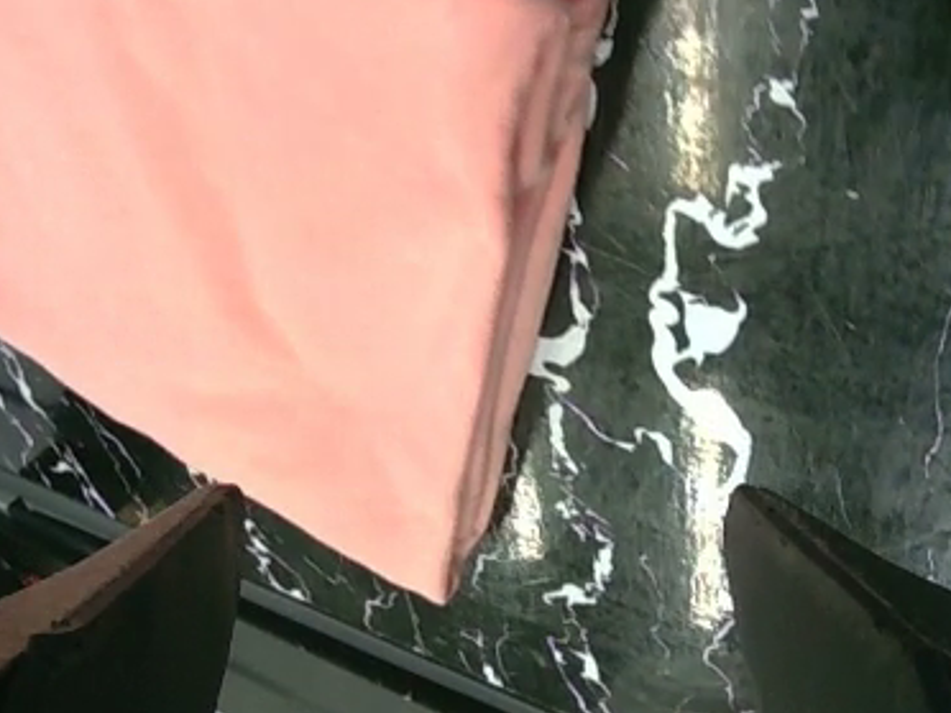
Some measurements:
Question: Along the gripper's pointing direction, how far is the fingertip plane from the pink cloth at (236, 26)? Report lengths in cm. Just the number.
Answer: 11.0

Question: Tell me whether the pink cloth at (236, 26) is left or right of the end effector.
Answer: left

